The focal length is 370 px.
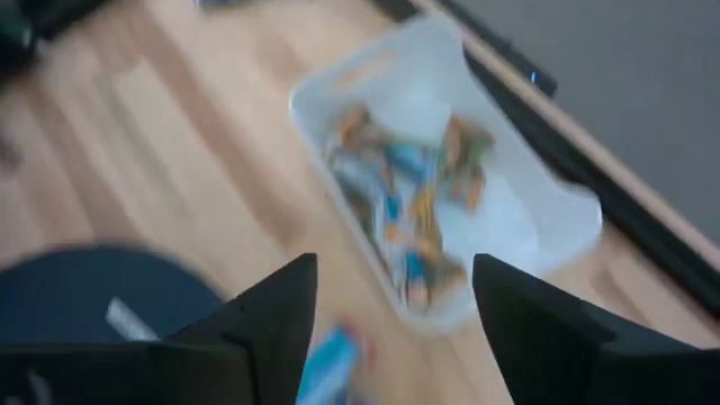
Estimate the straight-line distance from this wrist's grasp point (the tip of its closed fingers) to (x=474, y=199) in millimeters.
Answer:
202

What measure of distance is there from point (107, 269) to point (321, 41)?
300 millimetres

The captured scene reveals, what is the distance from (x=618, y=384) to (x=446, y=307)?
20.8cm

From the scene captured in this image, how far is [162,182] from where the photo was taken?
1.144ft

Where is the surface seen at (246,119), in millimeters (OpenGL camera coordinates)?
(-112, 84, -358)

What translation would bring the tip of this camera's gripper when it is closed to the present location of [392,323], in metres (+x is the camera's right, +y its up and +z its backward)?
(0.015, -0.076, -0.182)

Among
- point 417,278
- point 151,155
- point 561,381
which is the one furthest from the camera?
point 151,155

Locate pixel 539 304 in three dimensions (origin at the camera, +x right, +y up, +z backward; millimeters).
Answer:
(36, -20, -73)

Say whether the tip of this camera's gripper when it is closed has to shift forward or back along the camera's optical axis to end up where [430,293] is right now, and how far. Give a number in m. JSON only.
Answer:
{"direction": "forward", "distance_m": 0.158}

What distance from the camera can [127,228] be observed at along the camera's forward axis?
1.111 ft

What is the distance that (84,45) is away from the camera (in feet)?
1.344

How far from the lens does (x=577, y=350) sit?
62 mm

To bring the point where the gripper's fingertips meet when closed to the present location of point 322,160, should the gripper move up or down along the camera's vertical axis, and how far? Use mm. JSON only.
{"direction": "up", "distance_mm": 56}

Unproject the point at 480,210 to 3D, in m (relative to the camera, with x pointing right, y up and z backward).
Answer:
(0.100, -0.004, -0.303)

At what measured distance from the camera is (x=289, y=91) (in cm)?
36.2

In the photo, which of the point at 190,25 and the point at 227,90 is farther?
the point at 190,25

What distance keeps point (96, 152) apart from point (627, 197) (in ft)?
1.595

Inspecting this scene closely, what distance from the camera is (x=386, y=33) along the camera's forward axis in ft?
1.211

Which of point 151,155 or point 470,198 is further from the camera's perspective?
point 151,155

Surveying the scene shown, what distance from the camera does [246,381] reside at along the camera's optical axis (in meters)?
0.057

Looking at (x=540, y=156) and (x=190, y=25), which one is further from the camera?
(x=190, y=25)

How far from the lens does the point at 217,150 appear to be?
1.155ft

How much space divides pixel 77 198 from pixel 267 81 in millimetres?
219

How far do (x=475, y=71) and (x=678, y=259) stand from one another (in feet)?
0.713

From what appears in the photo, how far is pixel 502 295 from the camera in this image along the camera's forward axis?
8.8 centimetres

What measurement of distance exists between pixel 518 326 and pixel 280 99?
32.9cm

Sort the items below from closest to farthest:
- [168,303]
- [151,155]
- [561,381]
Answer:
1. [561,381]
2. [168,303]
3. [151,155]
